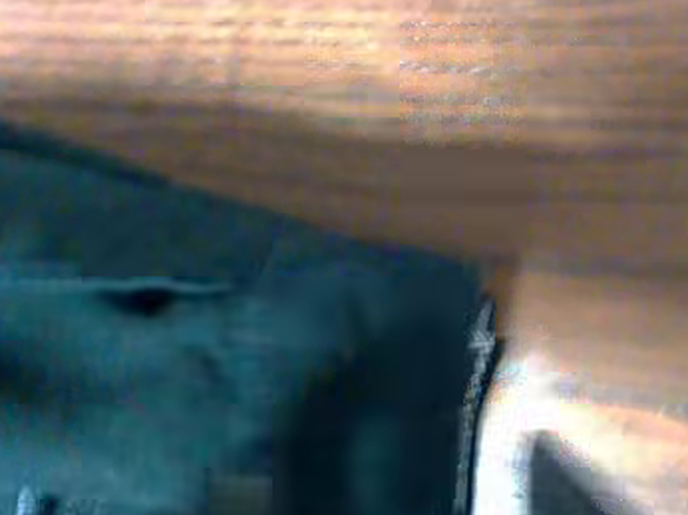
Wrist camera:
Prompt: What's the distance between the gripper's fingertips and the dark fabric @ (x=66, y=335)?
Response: 11.0 cm

